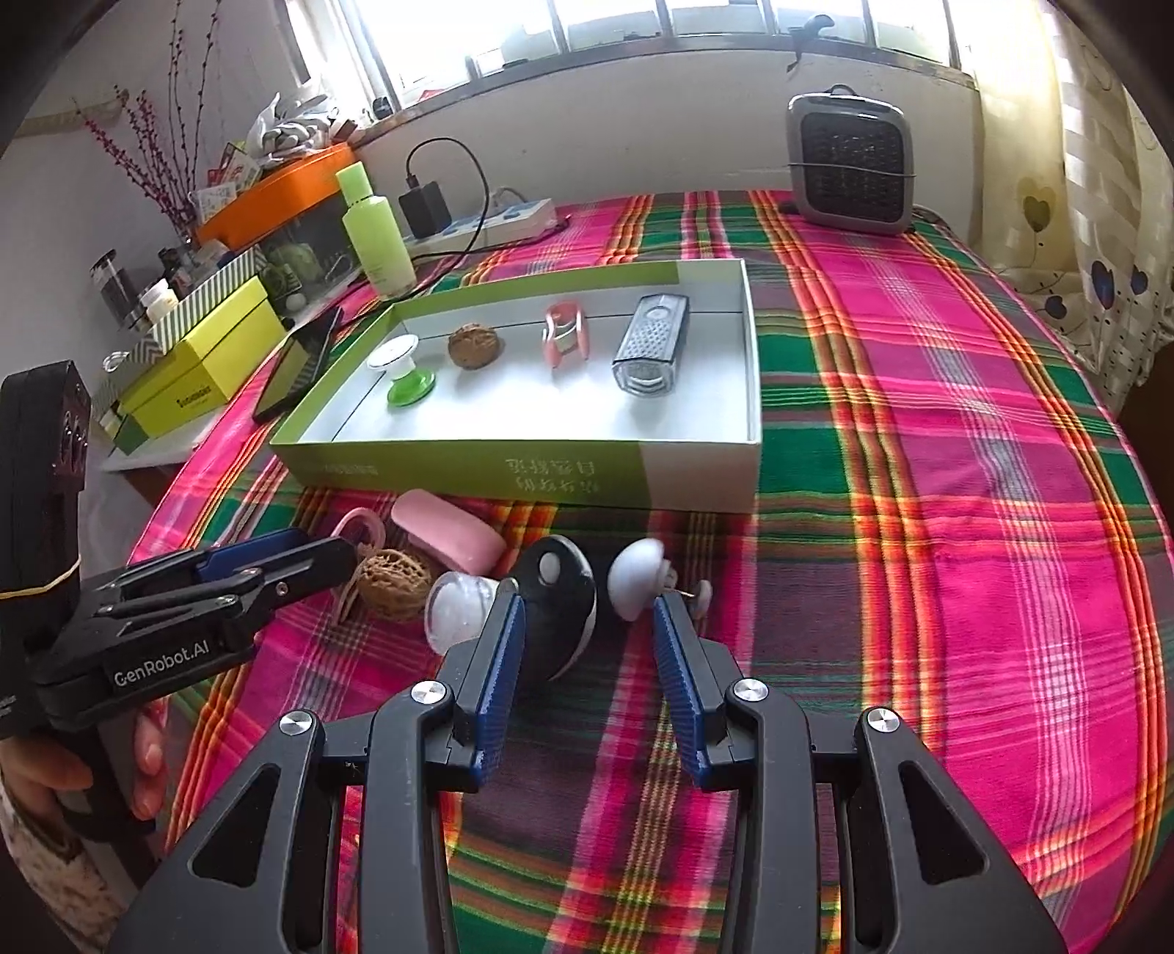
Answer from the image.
width of the walnut at (x=475, y=346) - 1 inch.
camera-to-walnut at (x=475, y=346) distance - 10 inches.
